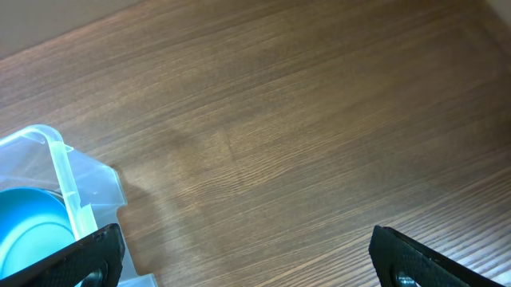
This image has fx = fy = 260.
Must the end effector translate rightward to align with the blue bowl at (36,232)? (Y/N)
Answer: N.
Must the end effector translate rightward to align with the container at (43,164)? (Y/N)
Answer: N.
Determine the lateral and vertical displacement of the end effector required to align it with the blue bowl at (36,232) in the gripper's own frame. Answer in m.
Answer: 0.287 metres left; 0.177 metres down.
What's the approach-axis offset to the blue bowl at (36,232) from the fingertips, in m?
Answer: Approximately 0.185 metres.
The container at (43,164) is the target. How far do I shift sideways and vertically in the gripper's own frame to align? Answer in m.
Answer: 0.256 metres left; 0.083 metres down.
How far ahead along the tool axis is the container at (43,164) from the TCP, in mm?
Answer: Approximately 198 millimetres.
